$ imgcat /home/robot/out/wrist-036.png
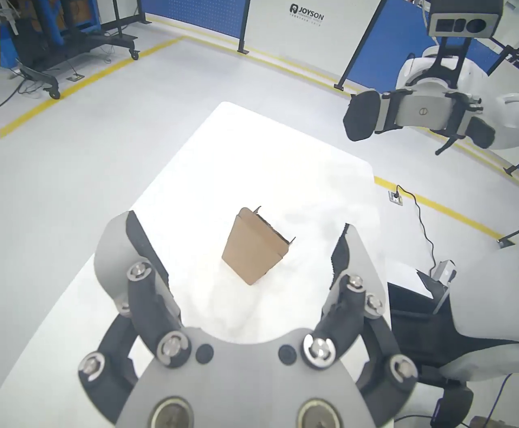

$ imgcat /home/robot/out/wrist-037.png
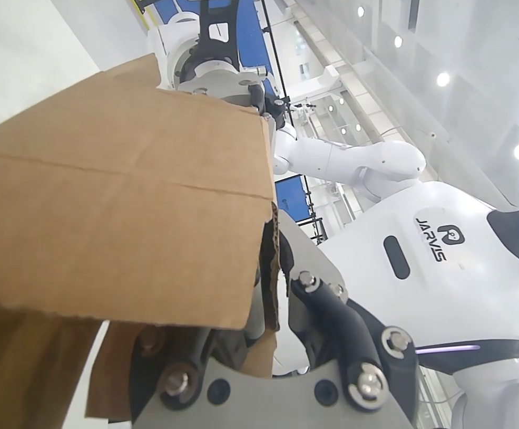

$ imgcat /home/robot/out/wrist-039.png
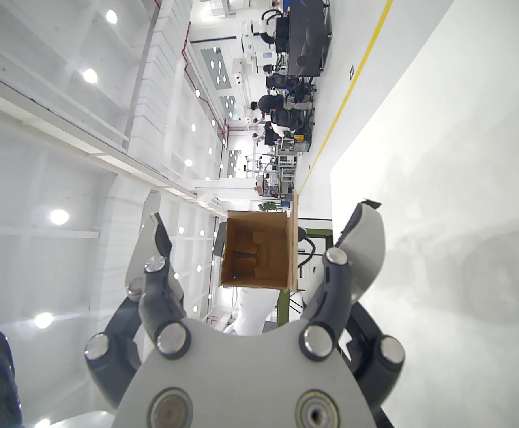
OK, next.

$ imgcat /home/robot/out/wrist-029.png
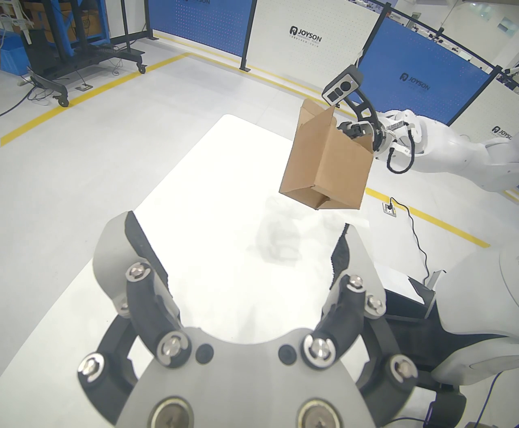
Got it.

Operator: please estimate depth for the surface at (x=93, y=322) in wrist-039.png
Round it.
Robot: 3.76 m from the camera.
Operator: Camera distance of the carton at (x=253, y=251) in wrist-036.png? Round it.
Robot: Somewhere near 0.27 m.
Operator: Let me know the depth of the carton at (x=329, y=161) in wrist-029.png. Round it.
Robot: 0.22 m from the camera.
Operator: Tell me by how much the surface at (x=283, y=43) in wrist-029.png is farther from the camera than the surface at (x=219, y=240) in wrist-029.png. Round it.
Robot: Roughly 1.96 m farther from the camera.
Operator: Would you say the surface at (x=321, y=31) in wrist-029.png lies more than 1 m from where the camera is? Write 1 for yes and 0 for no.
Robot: 1
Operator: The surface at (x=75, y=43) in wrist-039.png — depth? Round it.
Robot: The camera is 3.05 m from the surface at (x=75, y=43) in wrist-039.png.
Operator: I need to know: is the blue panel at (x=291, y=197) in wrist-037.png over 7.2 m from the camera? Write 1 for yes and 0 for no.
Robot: 0
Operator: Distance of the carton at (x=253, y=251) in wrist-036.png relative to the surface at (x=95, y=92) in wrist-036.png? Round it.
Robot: They're about 2.07 m apart.
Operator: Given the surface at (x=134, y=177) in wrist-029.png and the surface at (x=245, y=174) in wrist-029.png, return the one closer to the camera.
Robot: Should be the surface at (x=245, y=174) in wrist-029.png.
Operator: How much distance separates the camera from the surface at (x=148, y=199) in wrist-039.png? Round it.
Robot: It's roughly 5.33 m from the lens.
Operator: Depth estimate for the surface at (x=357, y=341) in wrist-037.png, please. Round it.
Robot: That's 0.07 m.
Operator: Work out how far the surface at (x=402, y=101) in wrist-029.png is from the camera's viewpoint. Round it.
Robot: Maybe 2.44 m.
